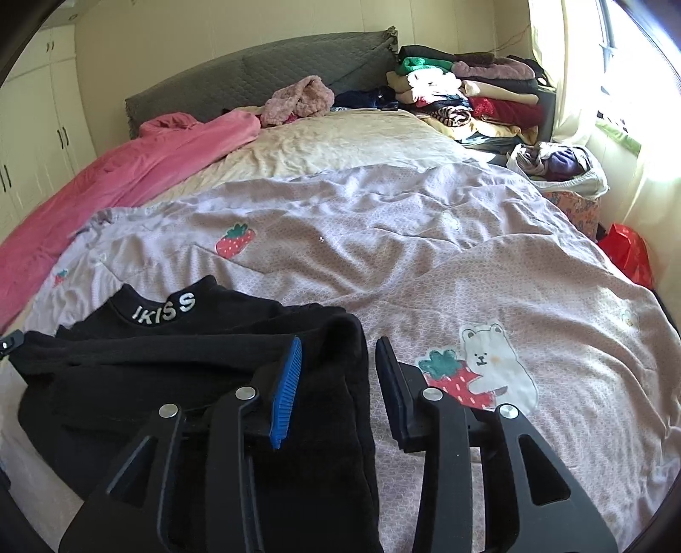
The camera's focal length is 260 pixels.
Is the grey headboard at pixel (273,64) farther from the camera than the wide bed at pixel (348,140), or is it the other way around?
the grey headboard
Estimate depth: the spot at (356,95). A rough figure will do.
about 1363 mm
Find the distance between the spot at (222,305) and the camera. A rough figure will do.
about 224 mm
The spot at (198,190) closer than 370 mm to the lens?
no
